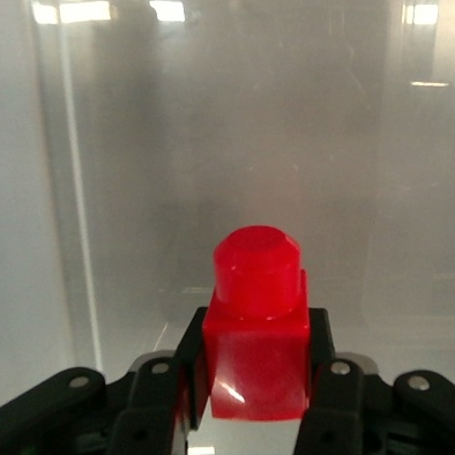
Q1. How wide does the red block measure? Give it in cm. Answer in JSON.
A1. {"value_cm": 3.1}

Q2. What's the span of the red block along its longest direction? Give it in cm. Answer in JSON.
A2. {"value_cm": 6.0}

Q3. From the camera, how far is the red block? Give it in cm. Answer in JSON.
A3. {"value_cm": 13.1}

